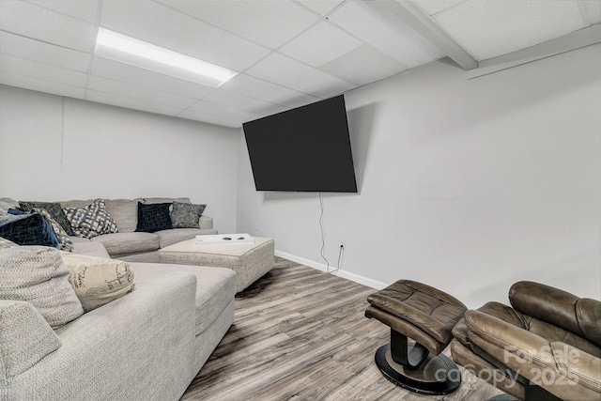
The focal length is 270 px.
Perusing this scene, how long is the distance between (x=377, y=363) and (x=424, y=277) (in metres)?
1.23

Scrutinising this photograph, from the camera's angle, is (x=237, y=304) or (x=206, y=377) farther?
(x=237, y=304)

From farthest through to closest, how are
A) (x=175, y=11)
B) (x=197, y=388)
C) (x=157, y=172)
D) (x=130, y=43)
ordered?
(x=157, y=172)
(x=130, y=43)
(x=175, y=11)
(x=197, y=388)

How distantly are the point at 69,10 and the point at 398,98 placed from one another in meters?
2.95

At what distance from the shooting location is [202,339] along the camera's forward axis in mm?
1661

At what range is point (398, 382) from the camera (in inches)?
64.0

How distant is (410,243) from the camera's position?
112 inches

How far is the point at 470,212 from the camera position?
2.41 metres

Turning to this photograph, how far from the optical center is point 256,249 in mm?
3064

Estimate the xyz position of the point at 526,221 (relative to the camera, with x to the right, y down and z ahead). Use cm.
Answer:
(176, 16, 211)

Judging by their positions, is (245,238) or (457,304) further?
(245,238)

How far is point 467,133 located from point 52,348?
2.97 m

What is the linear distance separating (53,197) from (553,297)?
5.52 metres

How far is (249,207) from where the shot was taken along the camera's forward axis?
5.38m

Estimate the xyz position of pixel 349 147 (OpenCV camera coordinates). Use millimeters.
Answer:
(571, -610, 3133)

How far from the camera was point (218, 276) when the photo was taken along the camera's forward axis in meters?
1.97

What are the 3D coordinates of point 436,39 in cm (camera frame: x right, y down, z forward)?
(102, -121, 203)

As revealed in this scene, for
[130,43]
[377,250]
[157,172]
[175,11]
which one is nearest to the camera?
[175,11]

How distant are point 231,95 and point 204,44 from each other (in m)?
1.23

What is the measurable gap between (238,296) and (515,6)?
320 centimetres

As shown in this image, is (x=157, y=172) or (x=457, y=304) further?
(x=157, y=172)

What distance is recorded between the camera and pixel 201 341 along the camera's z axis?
165 cm

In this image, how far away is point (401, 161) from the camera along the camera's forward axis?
294cm
